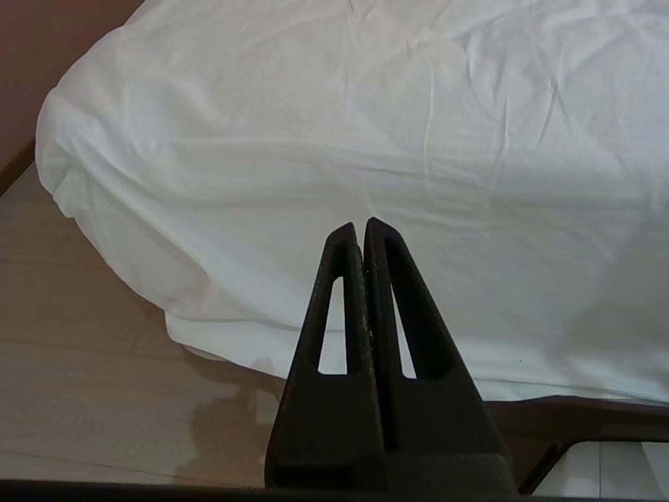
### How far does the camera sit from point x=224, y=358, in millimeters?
481mm

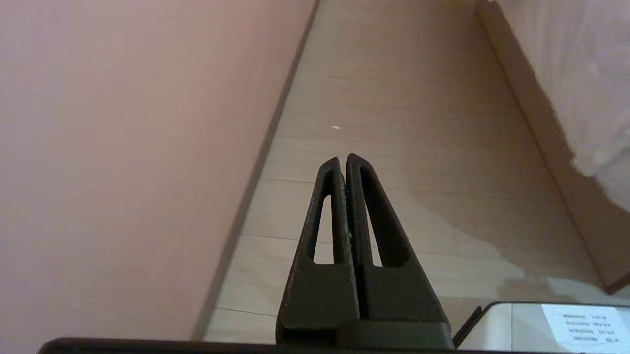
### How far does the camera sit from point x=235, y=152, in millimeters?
821mm

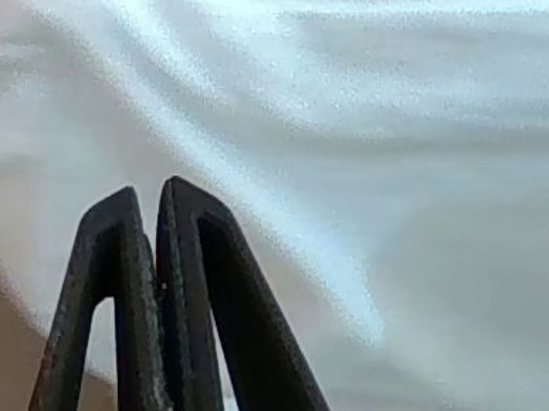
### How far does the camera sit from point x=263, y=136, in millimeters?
379mm

